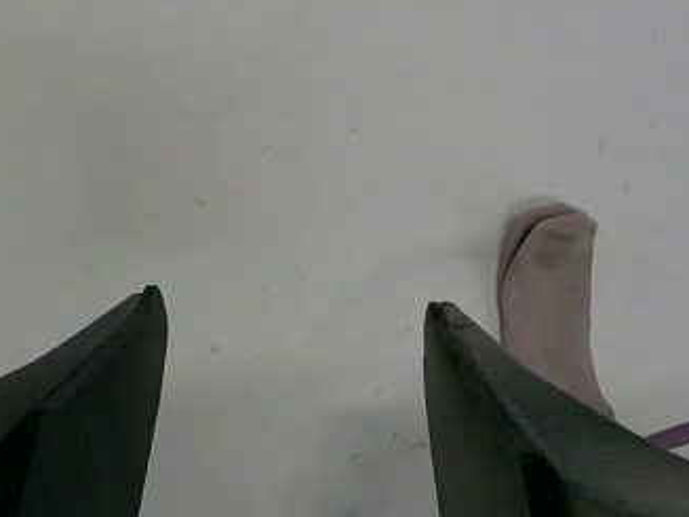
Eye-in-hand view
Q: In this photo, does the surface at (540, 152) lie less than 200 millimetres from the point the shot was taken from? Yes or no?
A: no
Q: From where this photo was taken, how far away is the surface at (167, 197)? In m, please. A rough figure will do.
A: 0.42
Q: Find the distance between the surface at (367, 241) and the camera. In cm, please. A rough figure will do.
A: 48
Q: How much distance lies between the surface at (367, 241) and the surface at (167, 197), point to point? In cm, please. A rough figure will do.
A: 12
